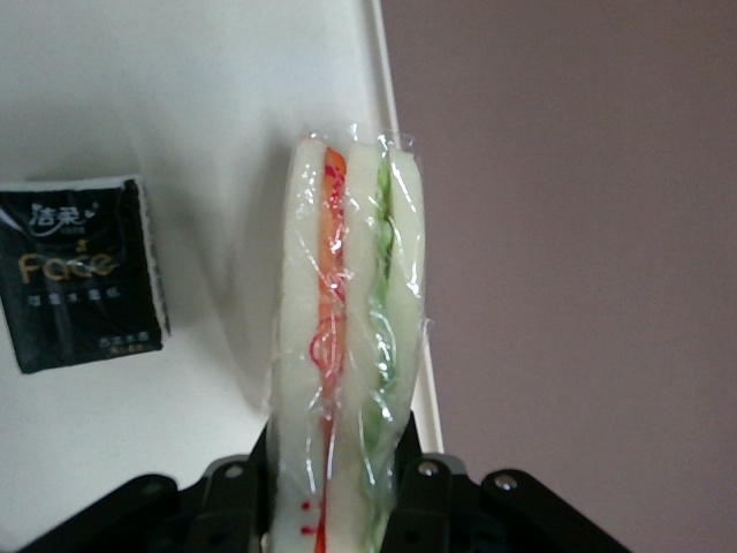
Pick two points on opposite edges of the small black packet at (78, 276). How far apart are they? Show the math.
Physical size: about 7.0 cm
Edges: (62, 185), (94, 361)
Apparent size = sqrt((94 - 62)^2 + (361 - 185)^2) = 179 px
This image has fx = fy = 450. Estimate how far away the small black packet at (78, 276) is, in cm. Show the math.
Depth = focal length * physical size / apparent size = 450 * 7.0 / 179 = 17.6 cm
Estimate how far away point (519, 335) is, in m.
0.27
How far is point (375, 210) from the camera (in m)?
0.14
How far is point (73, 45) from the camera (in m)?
0.18
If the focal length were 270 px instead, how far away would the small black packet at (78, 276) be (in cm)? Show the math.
Depth = focal length * physical size / apparent size = 270 * 7.0 / 179 = 10.6 cm
